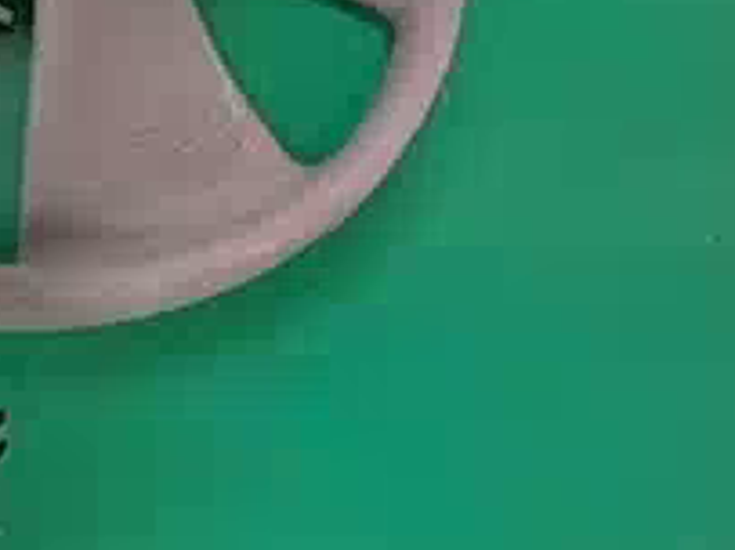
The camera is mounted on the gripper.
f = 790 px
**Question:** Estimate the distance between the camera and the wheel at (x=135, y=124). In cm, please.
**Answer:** 29.1 cm

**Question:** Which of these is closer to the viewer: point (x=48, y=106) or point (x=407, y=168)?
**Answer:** point (x=48, y=106)

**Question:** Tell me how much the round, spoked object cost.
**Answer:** I can't tell what it cost from this photo.

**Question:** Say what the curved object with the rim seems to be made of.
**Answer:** It seems to be made of metal or hard plastic, though the blur makes it hard to be sure.

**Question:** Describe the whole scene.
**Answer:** Part of a pinkish-grey, wheel-like object with a rounded rim and openings fills the upper left, against a smooth green surface. Small dark details are cut off at the left edge, and the image is blurry.

